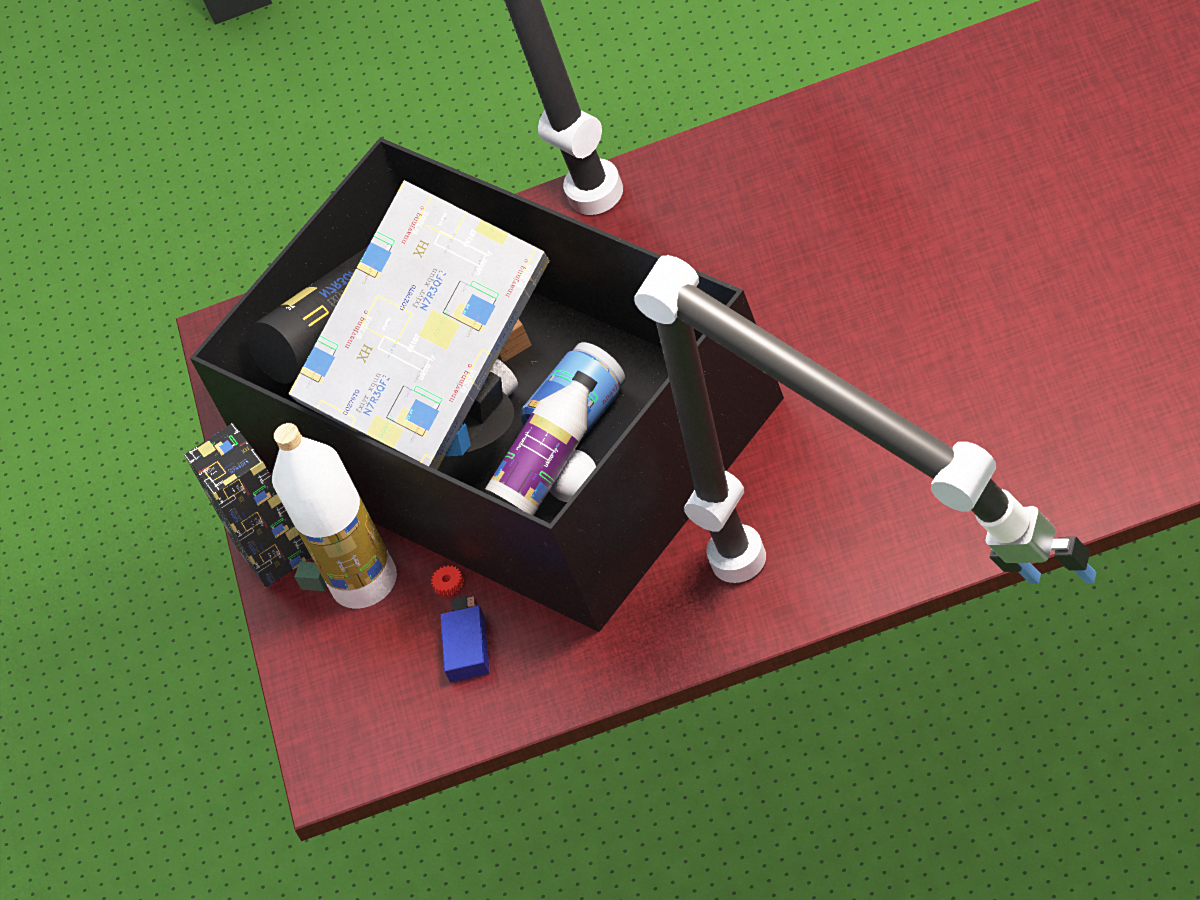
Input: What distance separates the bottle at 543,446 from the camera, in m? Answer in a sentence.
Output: By my estimate, the bottle at 543,446 is 5.3 meters from the camera.
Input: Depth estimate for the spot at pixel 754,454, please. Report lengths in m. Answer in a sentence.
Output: In this image, the depth of the spot at pixel 754,454 is roughly 5.4 meters.
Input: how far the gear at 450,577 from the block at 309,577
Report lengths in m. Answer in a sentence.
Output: A straight line from the gear at 450,577 to the block at 309,577 would be 0.2 meters long.
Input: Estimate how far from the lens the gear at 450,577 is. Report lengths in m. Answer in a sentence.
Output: The gear at 450,577 sits 5.4 meters from the camera.
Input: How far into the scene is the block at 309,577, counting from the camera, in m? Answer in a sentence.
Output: Seen from the camera, the block at 309,577 lies at a depth of 5.4 meters.
